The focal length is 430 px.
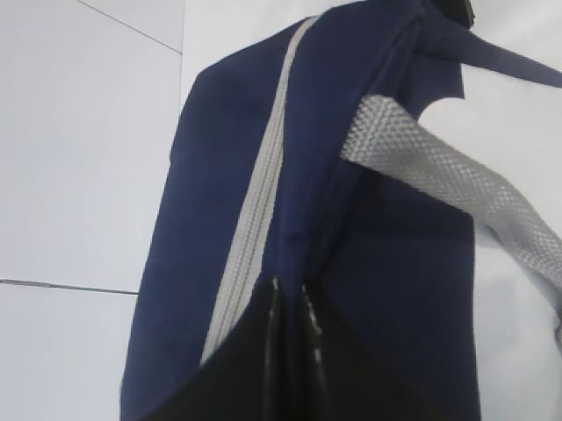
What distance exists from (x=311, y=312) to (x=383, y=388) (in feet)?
0.09

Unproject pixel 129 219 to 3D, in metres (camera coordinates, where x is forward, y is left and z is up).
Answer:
(0.551, 0.193, -0.030)

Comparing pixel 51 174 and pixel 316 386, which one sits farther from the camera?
pixel 51 174

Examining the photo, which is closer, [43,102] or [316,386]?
[316,386]

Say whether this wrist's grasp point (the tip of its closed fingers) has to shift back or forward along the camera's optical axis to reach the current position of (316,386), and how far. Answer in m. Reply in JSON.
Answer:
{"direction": "back", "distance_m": 0.050}

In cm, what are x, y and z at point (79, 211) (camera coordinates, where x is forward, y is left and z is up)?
(50.9, 23.6, -1.8)

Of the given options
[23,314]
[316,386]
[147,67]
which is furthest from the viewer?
[147,67]

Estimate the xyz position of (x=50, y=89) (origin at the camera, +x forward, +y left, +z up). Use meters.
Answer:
(0.516, 0.273, 0.127)

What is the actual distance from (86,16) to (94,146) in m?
0.18

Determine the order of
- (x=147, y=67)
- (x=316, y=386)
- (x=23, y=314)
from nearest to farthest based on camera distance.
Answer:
(x=316, y=386) < (x=23, y=314) < (x=147, y=67)

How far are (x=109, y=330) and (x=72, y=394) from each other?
0.07 meters

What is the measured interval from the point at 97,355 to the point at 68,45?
1.243 feet

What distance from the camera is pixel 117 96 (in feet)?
1.88

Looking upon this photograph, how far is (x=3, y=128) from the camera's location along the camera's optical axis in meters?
0.47

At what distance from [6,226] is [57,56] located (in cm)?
21.6

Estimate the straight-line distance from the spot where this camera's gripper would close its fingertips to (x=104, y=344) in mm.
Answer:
459

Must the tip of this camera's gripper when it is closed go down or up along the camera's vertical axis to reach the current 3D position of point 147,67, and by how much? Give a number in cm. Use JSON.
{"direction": "up", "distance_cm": 21.6}

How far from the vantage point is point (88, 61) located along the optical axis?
1.832ft

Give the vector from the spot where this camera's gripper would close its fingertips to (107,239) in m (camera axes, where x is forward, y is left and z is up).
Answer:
(0.406, 0.213, -0.020)

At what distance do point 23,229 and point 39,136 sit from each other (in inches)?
4.25

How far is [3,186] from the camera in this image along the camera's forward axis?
461 mm

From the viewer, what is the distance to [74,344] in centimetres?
48.2

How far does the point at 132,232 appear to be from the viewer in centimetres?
55.1

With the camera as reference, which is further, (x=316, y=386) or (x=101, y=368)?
(x=101, y=368)

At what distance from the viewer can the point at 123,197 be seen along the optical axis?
0.55m

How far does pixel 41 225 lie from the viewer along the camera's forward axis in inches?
18.83

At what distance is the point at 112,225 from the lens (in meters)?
0.53
